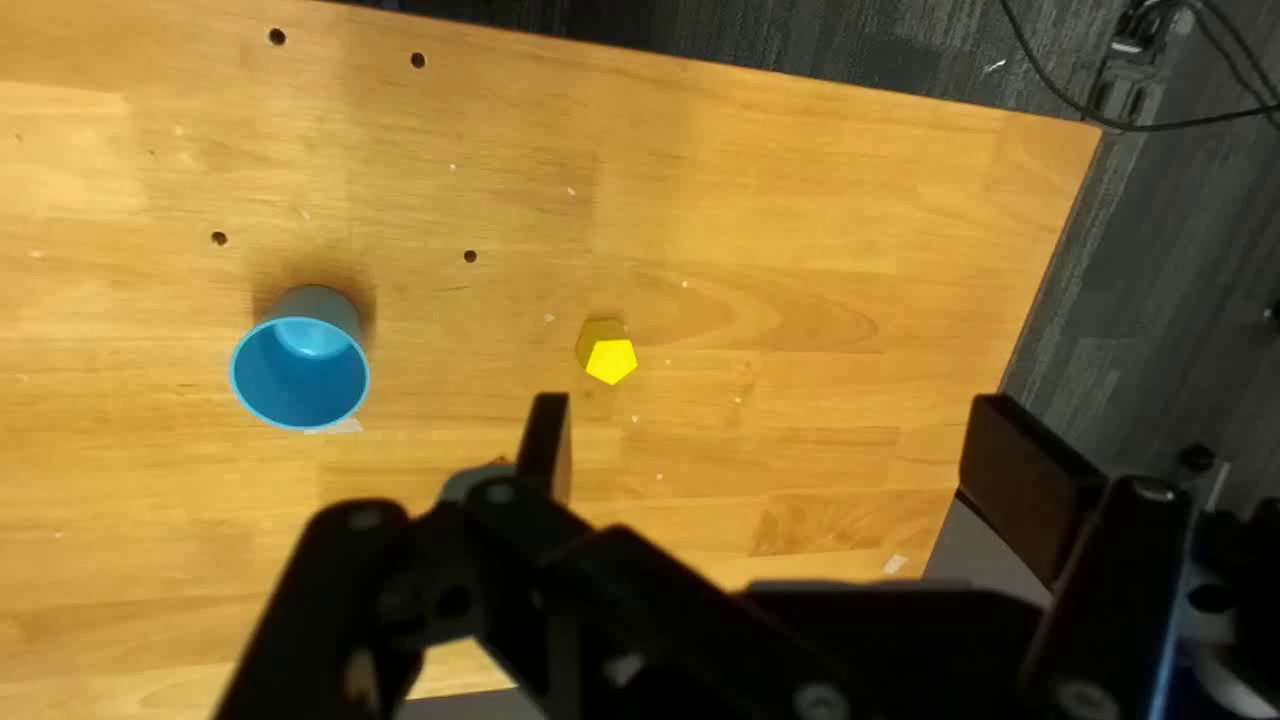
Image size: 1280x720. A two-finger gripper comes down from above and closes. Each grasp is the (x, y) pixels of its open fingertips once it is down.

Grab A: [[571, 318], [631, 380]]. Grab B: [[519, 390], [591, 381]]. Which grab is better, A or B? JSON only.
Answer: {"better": "A", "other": "misses"}

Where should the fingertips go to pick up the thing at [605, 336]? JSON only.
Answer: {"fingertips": [[569, 369], [638, 331]]}

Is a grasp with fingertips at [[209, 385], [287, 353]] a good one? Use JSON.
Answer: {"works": true}

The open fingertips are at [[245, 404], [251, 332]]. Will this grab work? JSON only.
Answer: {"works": false, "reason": "slips"}

